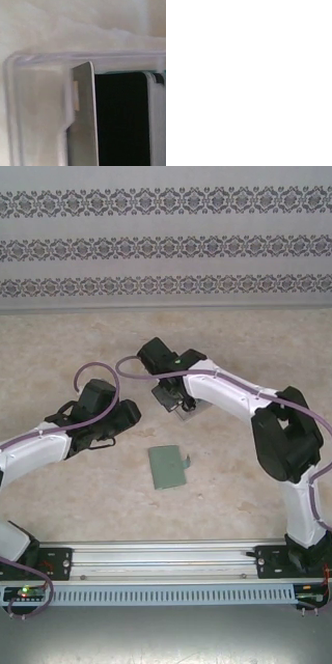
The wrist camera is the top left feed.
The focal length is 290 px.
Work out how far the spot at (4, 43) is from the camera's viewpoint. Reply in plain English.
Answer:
Looks like 13.9 centimetres.
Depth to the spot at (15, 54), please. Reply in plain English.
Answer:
Its depth is about 14.0 centimetres.
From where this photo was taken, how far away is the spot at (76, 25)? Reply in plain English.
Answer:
Roughly 14.8 centimetres.
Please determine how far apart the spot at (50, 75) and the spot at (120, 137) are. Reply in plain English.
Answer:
roughly 6.1 centimetres
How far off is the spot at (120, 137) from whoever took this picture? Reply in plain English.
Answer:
Looks like 9.5 centimetres.
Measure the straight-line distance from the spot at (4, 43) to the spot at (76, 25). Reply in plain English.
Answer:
3.6 centimetres or so.
